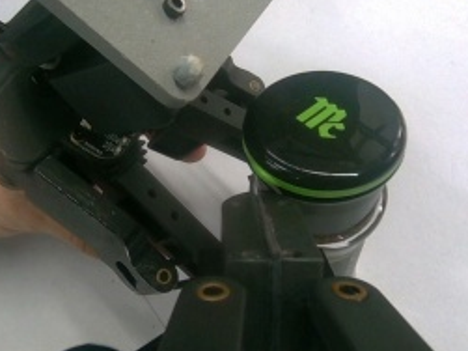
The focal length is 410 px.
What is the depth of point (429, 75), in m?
0.245
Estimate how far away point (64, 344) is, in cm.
19.1
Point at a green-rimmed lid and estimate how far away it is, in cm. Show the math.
Position in the image: (325, 131)
Endpoints: (245, 135), (405, 135)
Size in the image = 405 − 245 = 160 px
True size ≈ 3.9 cm
Distance = focal length × true size / size in the image = 410 × 3.9 / 160 = 10.0 cm
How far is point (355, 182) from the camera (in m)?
0.093
